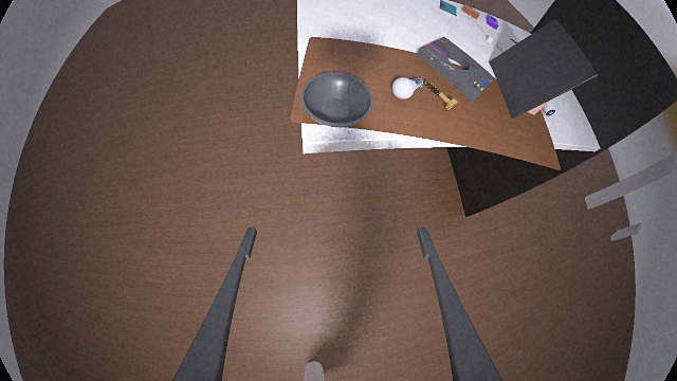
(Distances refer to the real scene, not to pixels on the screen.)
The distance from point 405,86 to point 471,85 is 15 cm.
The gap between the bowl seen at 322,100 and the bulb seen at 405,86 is 5 cm.
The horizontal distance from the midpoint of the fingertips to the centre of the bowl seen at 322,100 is 18 cm.
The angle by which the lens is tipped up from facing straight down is 19°.
